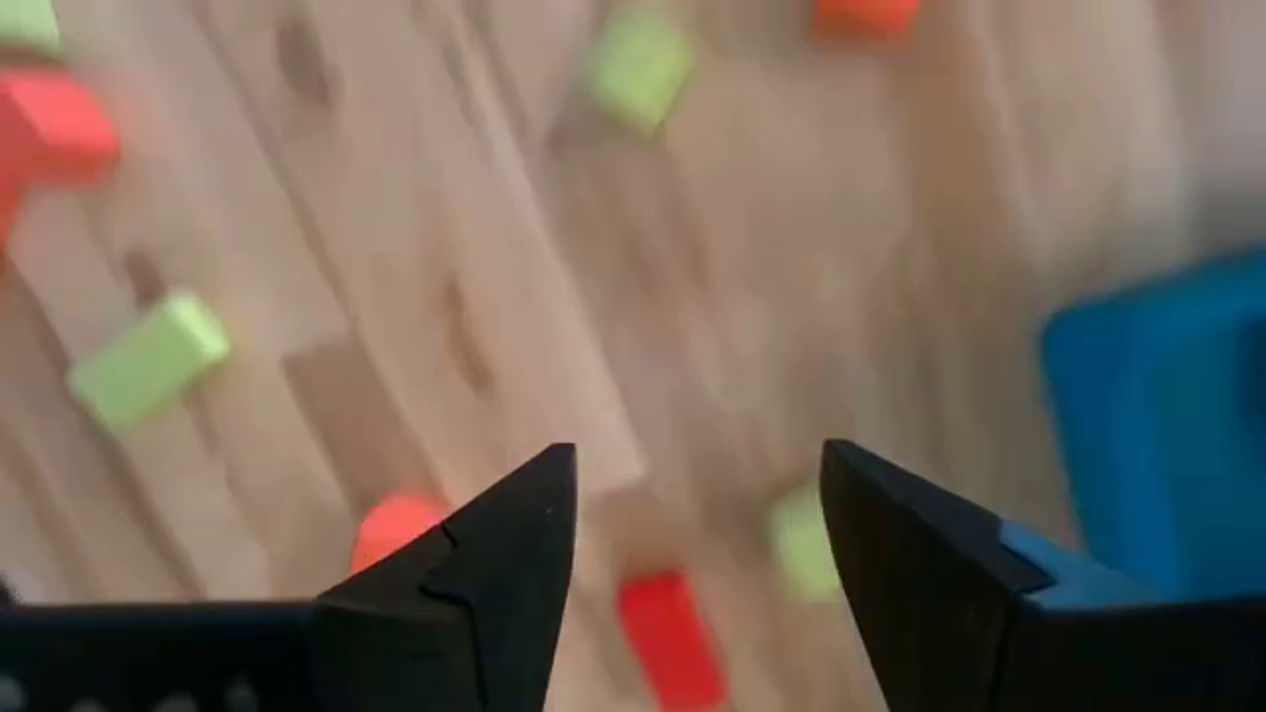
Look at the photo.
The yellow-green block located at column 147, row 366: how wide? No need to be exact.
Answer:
About 32 mm
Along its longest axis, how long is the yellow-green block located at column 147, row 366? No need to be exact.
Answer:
About 65 mm
